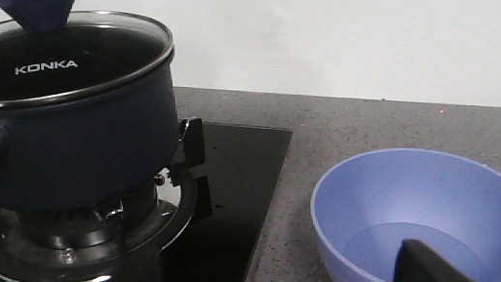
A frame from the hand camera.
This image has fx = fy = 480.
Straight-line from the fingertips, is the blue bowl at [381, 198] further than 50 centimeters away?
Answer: no
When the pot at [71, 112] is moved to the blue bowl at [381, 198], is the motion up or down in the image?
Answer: down
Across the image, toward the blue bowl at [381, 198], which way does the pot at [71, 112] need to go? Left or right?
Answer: right
